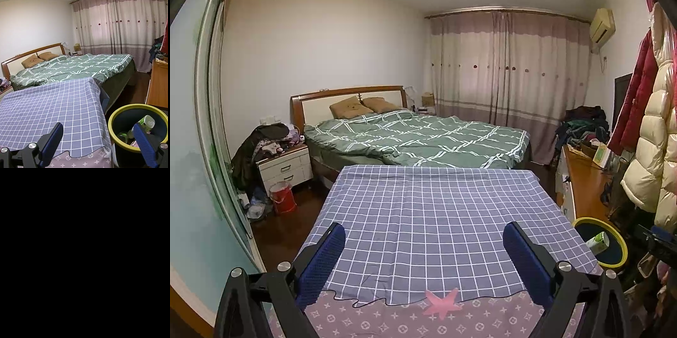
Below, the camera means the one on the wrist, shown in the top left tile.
Q1. Could you estimate how far the green bottle near x=145, y=123 is from the camera?
A1. About 0.308 m

Q2. What distance is the spot at pixel x=87, y=10 from the camera at?
A2. About 2.863 m

Q3. Please tell me the depth of the spot at pixel x=143, y=148 as seen from the camera.
A3. About 0.073 m

